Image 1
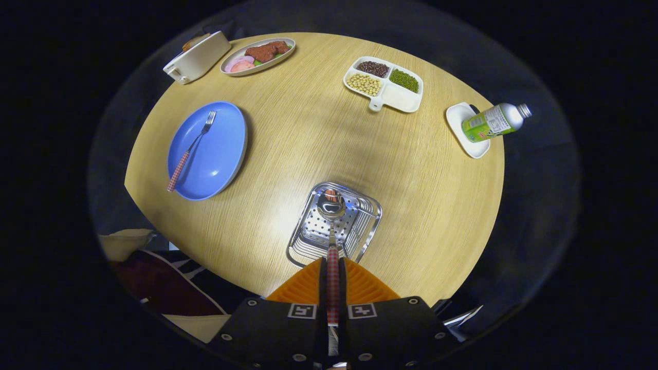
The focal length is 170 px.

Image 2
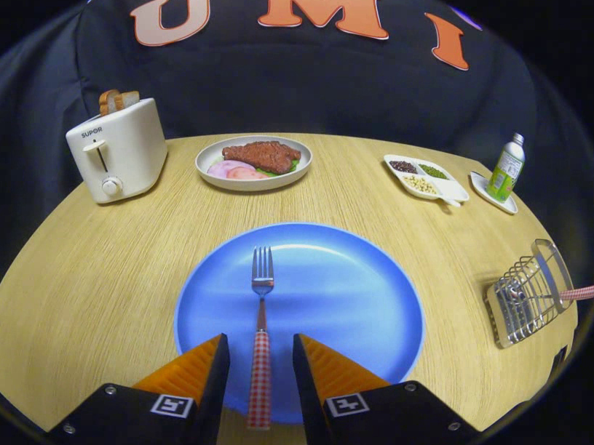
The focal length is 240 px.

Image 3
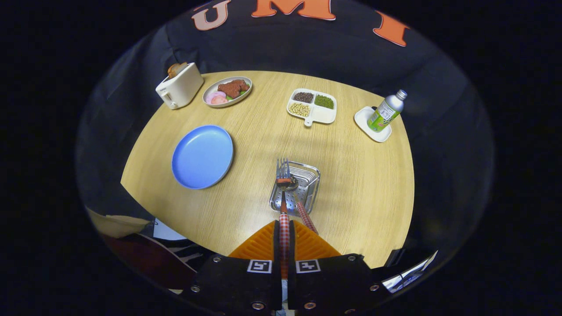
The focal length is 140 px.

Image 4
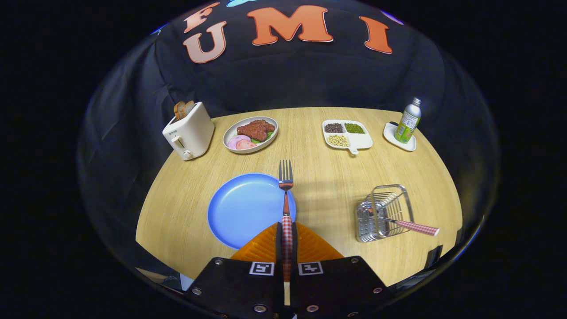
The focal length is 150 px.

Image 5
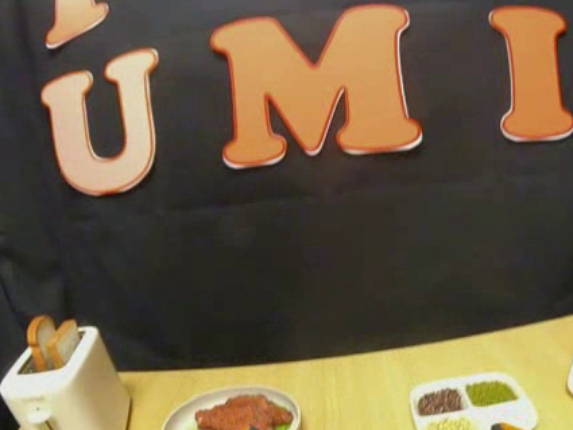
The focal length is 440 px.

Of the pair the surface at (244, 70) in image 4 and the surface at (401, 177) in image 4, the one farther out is the surface at (244, 70) in image 4.
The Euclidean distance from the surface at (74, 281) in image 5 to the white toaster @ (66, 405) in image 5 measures 20.0 inches.
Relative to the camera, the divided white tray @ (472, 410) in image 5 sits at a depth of 17.7 inches.
